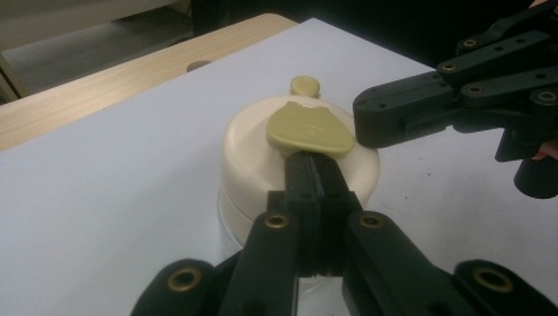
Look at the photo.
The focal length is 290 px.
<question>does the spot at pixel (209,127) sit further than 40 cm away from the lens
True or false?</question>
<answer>false</answer>
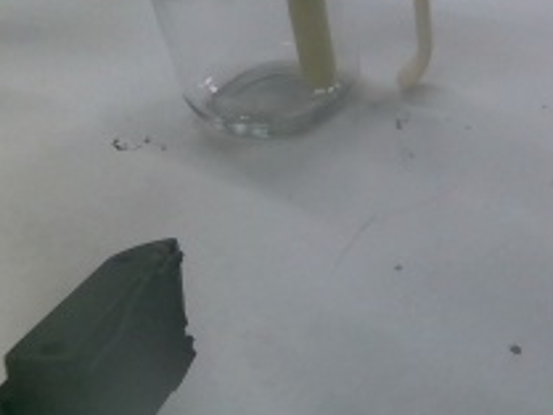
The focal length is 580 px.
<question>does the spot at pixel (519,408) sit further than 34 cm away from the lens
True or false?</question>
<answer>false</answer>
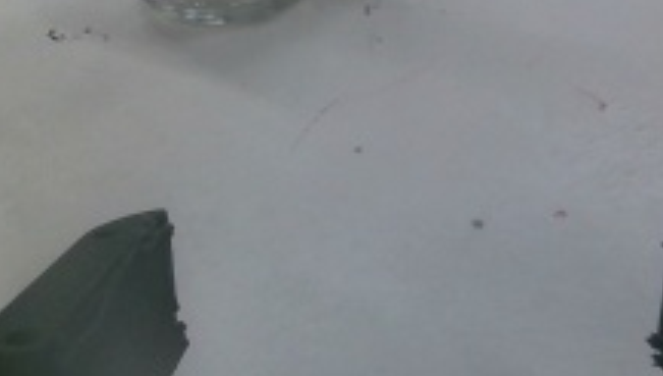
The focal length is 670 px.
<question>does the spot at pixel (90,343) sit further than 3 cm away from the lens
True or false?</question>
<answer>true</answer>
